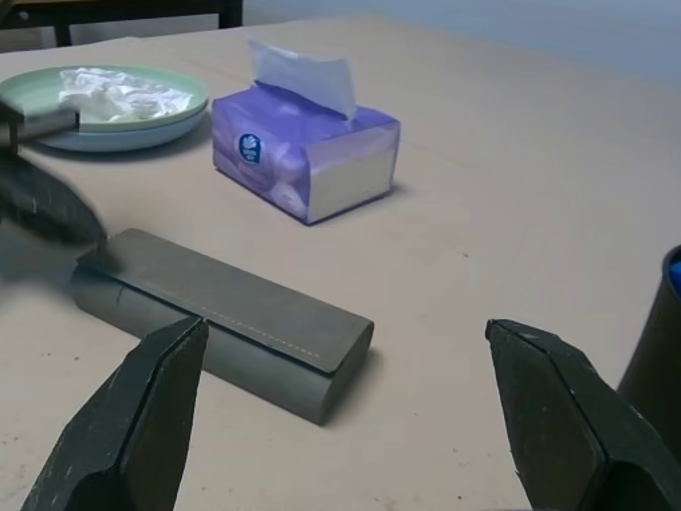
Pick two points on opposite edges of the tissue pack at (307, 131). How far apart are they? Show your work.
Actual size ≈ 14.0 cm
Edge pixels: (240, 91), (390, 182)
Size in pixels = √((390 − 240)² + (182 − 91)²) = 175 px
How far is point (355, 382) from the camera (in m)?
0.259
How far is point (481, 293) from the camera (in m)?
0.332
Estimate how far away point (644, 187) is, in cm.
50.3
